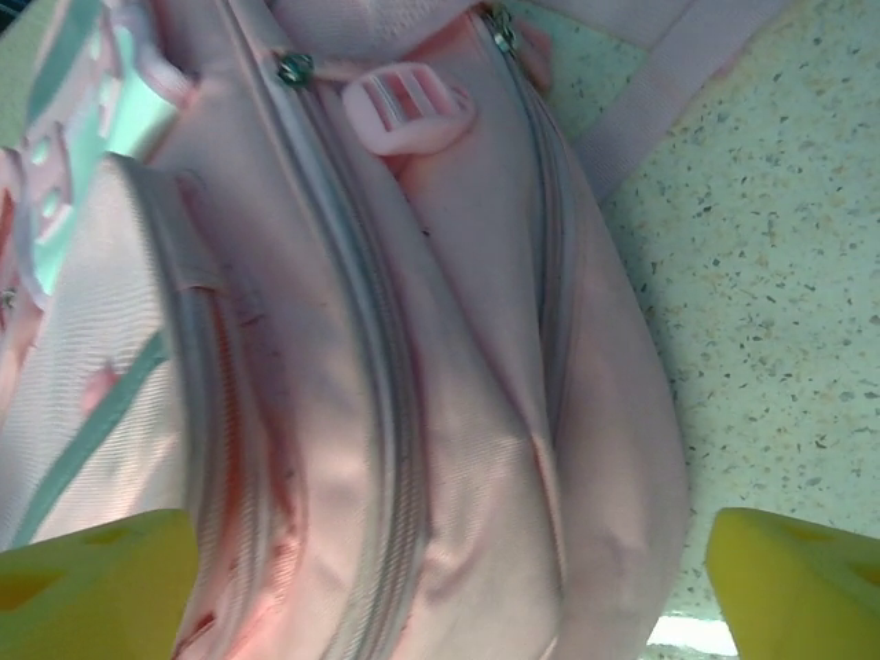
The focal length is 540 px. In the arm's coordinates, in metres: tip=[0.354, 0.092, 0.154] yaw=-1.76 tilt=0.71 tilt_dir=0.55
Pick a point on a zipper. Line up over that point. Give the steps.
Zipper: at (554, 244)
Where the gripper would land: (547, 480)
Error right in the image ≈ -0.008 m
Error up in the image ≈ 0.066 m
Image right, in the arm's axes = (cos(yaw), sin(yaw)) = (cos(-1.76), sin(-1.76)) = (-0.188, -0.982)
Image up, in the arm's axes = (-sin(yaw), cos(yaw)) = (0.982, -0.188)
Move = error right × image right + error up × image up = -0.008 × (-0.188, -0.982) + 0.066 × (0.982, -0.188) = (0.066, -0.005) m
New position = tip + move = (0.354, 0.092) + (0.066, -0.005) = (0.420, 0.087) m
Distance to move = √(0.066² + (-0.005)²) = 0.066 m
Lined up already (within 0.02 m)? 0.066 ≥ 0.02, so no
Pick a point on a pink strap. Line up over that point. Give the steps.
Pink strap: at (712, 30)
Where the gripper would land: (547, 480)
Error right in the image ≈ 0.037 m
Error up in the image ≈ 0.152 m
Image right, in the arm's axes = (cos(yaw), sin(yaw)) = (cos(-1.76), sin(-1.76)) = (-0.188, -0.982)
Image up, in the arm's axes = (-sin(yaw), cos(yaw)) = (0.982, -0.188)
Move = error right × image right + error up × image up = 0.037 × (-0.188, -0.982) + 0.152 × (0.982, -0.188) = (0.142, -0.065) m
New position = tip + move = (0.354, 0.092) + (0.142, -0.065) = (0.496, 0.027) m
Distance to move = √(0.142² + (-0.065)²) = 0.156 m
Lined up already (within 0.02 m)? 0.156 ≥ 0.02, so no
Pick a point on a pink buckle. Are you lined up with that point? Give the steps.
Pink buckle: at (402, 109)
Where the gripper would land: (547, 480)
Error right in the image ≈ -0.044 m
Error up in the image ≈ 0.107 m
Image right, in the arm's axes = (cos(yaw), sin(yaw)) = (cos(-1.76), sin(-1.76)) = (-0.188, -0.982)
Image up, in the arm's axes = (-sin(yaw), cos(yaw)) = (0.982, -0.188)
Move = error right × image right + error up × image up = -0.044 × (-0.188, -0.982) + 0.107 × (0.982, -0.188) = (0.113, 0.023) m
New position = tip + move = (0.354, 0.092) + (0.113, 0.023) = (0.467, 0.115) m
Distance to move = √(0.113² + 0.023²) = 0.115 m
Lined up (within 0.02 m)? 0.115 ≥ 0.02, so no
